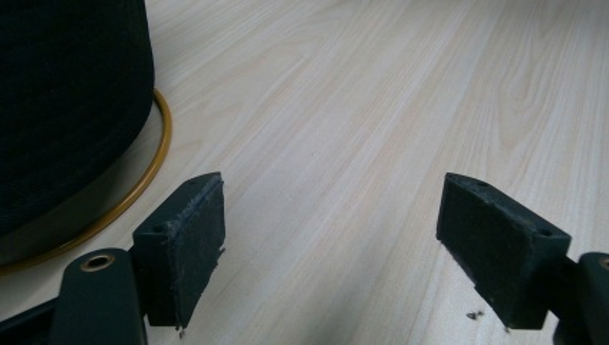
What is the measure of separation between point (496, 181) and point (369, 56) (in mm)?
137

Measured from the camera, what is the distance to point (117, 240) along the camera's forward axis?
15.9cm

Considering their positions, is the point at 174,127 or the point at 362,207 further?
the point at 174,127

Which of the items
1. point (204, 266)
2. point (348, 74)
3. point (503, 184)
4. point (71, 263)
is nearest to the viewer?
point (71, 263)

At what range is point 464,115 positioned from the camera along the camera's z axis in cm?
21.3

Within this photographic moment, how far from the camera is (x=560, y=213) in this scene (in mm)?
168

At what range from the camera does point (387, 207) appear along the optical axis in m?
0.171

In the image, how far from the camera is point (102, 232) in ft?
0.531

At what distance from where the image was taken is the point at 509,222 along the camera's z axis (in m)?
0.069

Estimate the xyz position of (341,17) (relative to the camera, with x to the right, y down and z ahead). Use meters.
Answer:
(0.034, -0.145, 0.290)

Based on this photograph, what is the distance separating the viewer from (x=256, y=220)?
16.6 centimetres

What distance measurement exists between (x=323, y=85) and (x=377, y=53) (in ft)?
0.201

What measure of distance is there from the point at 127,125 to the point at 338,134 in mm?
120

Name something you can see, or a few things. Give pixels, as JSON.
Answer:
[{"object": "thin gold ring", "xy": [161, 154]}]

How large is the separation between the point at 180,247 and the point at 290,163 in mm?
122

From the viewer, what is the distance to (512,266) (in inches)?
2.68

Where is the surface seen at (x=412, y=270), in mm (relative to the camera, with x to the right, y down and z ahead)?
(52, 47, 150)

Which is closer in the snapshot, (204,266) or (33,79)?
(204,266)
